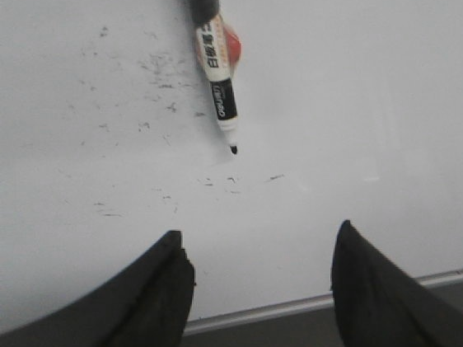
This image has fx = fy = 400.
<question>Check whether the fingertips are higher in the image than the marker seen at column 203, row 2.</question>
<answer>no</answer>
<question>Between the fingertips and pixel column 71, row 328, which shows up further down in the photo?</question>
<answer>pixel column 71, row 328</answer>
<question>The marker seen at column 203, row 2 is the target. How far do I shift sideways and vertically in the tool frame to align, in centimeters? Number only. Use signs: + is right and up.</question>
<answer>[-3.2, 7.9]</answer>
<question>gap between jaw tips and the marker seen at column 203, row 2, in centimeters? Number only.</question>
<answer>17.5</answer>
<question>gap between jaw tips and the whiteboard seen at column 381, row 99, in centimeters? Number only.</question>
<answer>22.5</answer>
